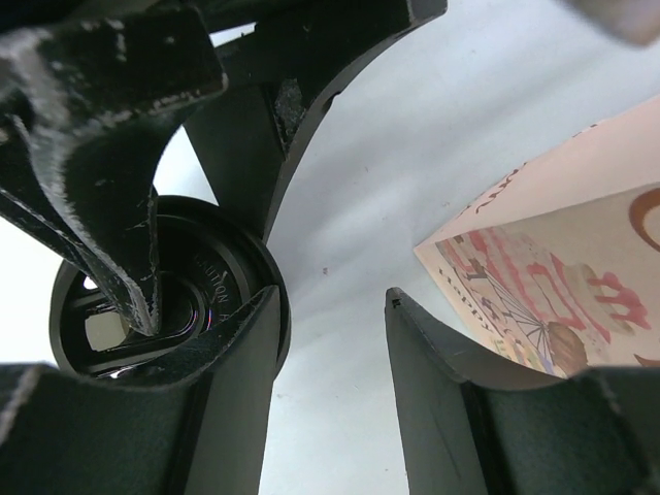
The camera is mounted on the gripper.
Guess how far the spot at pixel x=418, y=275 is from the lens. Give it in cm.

24.8 cm

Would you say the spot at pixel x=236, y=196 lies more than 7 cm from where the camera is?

yep

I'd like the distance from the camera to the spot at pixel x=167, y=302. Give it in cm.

14.3 cm

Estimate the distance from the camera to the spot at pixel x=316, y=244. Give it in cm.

24.8 cm

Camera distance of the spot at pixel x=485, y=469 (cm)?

5.9 cm

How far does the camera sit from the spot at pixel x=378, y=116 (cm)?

25.3 cm

